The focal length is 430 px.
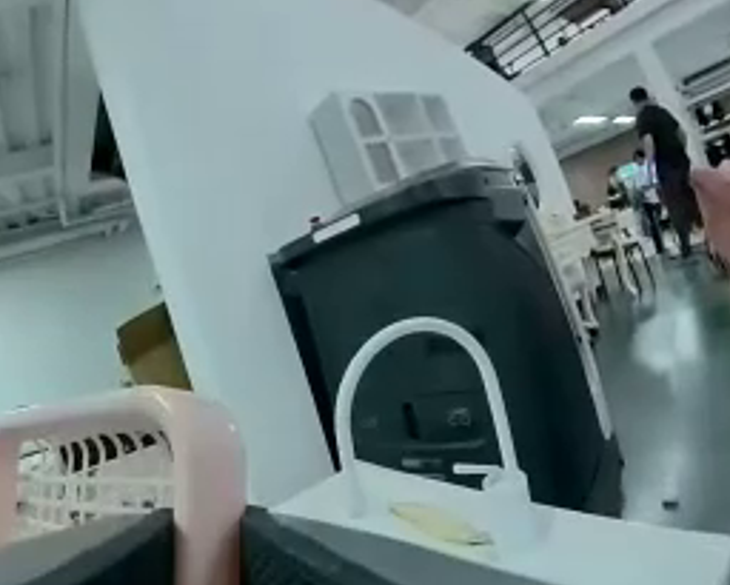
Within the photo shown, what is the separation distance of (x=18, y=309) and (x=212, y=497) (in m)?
4.112

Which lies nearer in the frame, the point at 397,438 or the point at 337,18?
the point at 397,438

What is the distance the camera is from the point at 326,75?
8.239 ft

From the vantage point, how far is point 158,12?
1.036 metres

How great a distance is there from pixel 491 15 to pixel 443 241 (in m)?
6.485

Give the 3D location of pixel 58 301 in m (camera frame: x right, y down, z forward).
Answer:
(-2.700, 0.077, 3.182)

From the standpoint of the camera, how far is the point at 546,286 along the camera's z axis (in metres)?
1.015

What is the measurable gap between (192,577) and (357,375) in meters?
0.372

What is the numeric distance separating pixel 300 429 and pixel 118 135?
966mm

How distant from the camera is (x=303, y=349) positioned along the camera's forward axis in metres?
1.121

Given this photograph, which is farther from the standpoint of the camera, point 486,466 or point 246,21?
point 246,21

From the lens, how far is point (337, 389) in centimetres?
112.1

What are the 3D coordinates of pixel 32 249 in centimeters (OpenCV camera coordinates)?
(-294.9, -41.2, 309.6)

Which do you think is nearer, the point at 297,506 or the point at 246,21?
the point at 297,506

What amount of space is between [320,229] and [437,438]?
1.707 ft

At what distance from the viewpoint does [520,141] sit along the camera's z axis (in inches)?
147.67

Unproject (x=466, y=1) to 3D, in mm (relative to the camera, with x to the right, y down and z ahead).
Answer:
(1724, -4213, 5956)

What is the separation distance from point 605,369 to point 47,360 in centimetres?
412.4

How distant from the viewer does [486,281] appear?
0.886m

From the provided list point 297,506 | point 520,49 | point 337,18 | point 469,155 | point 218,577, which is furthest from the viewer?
point 520,49

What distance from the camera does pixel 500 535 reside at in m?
0.542

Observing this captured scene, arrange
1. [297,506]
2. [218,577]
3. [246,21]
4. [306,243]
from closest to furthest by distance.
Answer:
1. [218,577]
2. [297,506]
3. [306,243]
4. [246,21]

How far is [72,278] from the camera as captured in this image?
129.46 inches
